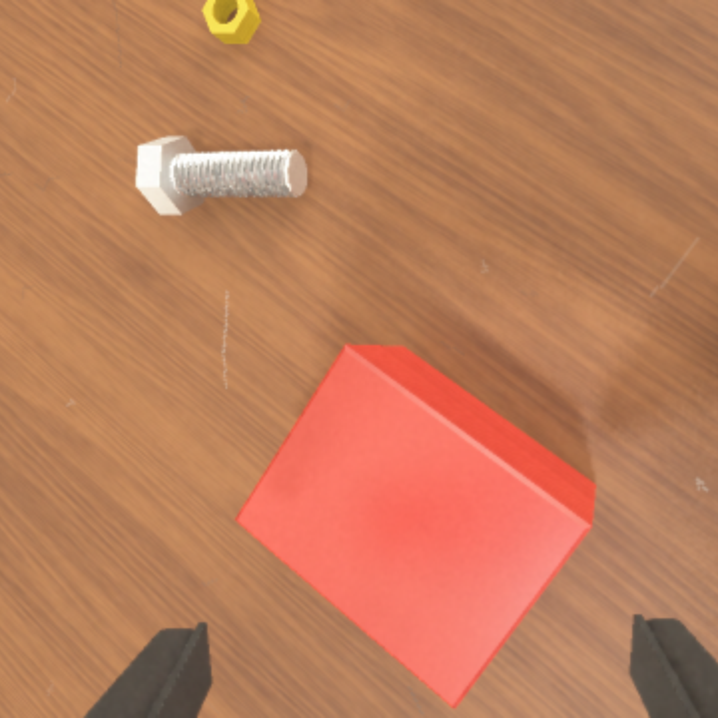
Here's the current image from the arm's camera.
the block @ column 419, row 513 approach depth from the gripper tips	3.1 centimetres.
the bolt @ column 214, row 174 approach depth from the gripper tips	8.9 centimetres.
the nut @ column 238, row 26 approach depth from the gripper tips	10.5 centimetres.
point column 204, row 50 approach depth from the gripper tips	11.5 centimetres.
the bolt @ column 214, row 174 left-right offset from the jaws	Left 5.4 centimetres.
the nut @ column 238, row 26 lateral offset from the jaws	Left 4.9 centimetres.
